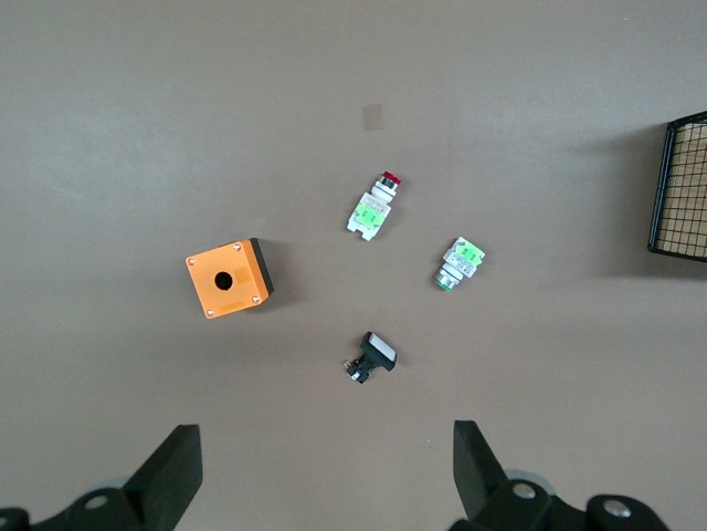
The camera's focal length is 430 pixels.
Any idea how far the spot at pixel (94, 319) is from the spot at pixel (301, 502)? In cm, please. approx 38.6 centimetres
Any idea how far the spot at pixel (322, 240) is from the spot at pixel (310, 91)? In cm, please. approx 18.1 centimetres
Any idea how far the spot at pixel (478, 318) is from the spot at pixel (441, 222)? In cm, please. approx 13.3 centimetres
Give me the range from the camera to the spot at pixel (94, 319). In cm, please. Roughly 57.7 centimetres.
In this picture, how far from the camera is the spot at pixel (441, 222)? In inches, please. 21.1 inches.
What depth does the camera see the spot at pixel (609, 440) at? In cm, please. Depth: 57.5 centimetres.
